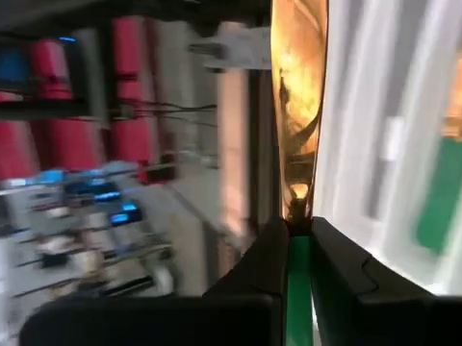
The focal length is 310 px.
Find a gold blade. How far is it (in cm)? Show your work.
Pixel: (299, 106)
Edge pixels: (275, 111), (320, 111)
Apparent size = 320 − 275 = 45 px
Physical size ≈ 1.2 cm
Depth = focal length × physical size / apparent size = 310 × 1.2 / 45 = 8.3 cm
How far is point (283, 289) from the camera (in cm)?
6.2
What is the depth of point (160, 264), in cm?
421.0
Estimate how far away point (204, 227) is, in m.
3.024
